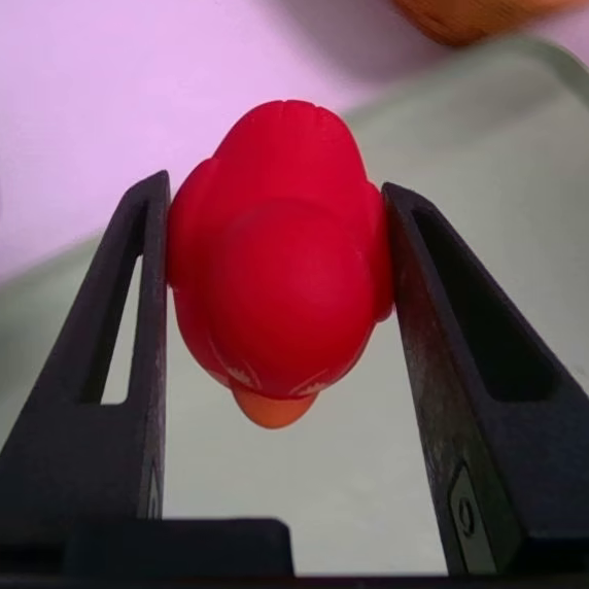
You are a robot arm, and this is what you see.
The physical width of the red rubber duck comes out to 3.7 centimeters.
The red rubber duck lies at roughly 8.1 centimeters from the camera.
